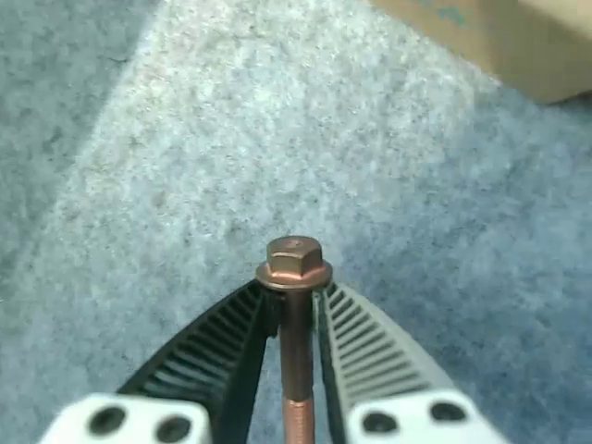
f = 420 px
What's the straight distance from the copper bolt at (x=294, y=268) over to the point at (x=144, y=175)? 8.1 cm
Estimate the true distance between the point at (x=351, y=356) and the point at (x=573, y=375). 9.5 cm
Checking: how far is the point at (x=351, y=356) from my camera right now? 9.2 cm
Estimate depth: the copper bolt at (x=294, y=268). 11.5 cm
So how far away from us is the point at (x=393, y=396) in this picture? 8.1 cm
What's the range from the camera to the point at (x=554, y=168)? 13.3 cm
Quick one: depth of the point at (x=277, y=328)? 11.8 cm
